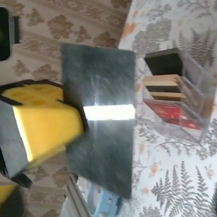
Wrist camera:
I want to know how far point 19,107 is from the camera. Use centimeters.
15.7 cm
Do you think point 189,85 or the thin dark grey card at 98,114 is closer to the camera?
The thin dark grey card at 98,114
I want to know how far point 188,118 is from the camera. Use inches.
14.1 in
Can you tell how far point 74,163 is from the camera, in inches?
7.0 in
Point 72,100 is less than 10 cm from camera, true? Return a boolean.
False
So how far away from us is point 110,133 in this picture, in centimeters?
14.7 cm
